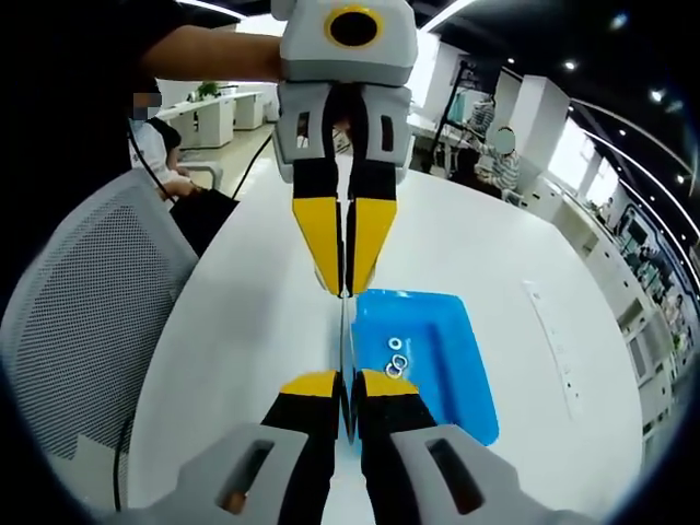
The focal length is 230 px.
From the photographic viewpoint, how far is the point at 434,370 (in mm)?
227

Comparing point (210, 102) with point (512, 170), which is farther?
point (210, 102)

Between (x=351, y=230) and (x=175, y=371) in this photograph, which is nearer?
(x=351, y=230)

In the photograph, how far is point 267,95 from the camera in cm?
318.0

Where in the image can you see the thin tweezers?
(347, 335)

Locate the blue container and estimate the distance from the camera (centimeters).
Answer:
[455, 350], 22.6 centimeters

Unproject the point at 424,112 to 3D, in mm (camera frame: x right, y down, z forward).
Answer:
(1280, -2716, 3239)

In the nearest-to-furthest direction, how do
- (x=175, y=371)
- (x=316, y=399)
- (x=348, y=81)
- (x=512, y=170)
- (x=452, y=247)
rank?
(x=316, y=399)
(x=348, y=81)
(x=175, y=371)
(x=452, y=247)
(x=512, y=170)

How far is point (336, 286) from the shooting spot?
0.11m

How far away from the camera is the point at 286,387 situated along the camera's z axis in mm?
83

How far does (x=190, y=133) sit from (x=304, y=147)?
3797 mm

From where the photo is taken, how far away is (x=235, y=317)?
23.0cm

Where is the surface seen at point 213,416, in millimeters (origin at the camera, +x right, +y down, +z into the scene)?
(-126, 136, 151)

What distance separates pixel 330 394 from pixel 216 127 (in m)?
3.50

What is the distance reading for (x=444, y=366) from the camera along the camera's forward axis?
0.751 feet

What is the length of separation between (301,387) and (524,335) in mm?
365

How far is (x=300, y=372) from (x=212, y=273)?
17.2 centimetres

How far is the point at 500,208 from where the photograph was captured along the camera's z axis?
0.66 meters

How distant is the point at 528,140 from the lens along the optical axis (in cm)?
255.6
